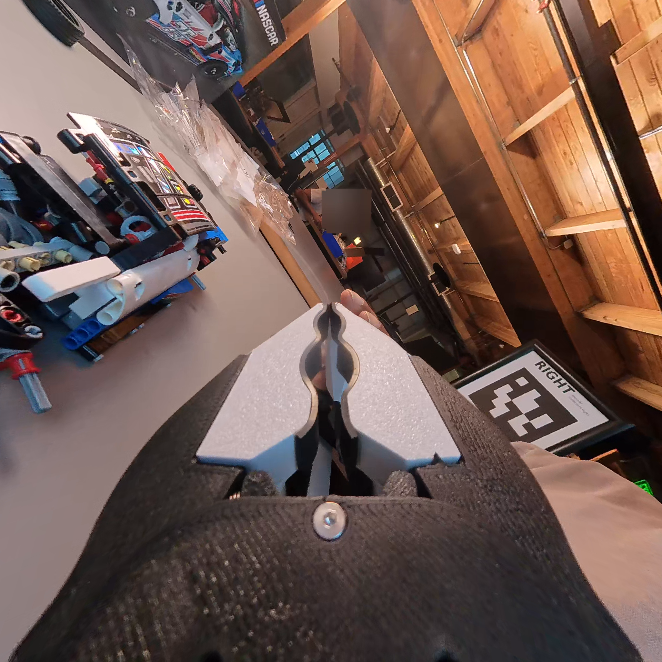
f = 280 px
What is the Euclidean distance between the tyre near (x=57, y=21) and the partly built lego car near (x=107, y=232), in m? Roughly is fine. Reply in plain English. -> As the crow flies, the tyre near (x=57, y=21) to the partly built lego car near (x=107, y=232) is 0.36 m.
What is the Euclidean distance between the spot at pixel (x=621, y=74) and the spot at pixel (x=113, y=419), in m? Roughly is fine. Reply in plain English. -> As the crow flies, the spot at pixel (x=621, y=74) to the spot at pixel (x=113, y=419) is 3.83 m.
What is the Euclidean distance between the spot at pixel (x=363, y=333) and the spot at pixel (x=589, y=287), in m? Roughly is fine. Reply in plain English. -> As the crow flies, the spot at pixel (x=363, y=333) to the spot at pixel (x=589, y=287) is 5.10 m.
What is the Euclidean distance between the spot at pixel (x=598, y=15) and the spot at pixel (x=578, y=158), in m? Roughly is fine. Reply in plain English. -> As the crow flies, the spot at pixel (x=598, y=15) to the spot at pixel (x=578, y=158) is 1.17 m.
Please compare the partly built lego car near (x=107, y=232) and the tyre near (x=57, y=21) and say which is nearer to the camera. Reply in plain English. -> Out of the partly built lego car near (x=107, y=232) and the tyre near (x=57, y=21), closest to the camera is the partly built lego car.
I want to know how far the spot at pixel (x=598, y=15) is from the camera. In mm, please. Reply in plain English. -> From where the picture was taken, the spot at pixel (x=598, y=15) is about 2138 mm away.
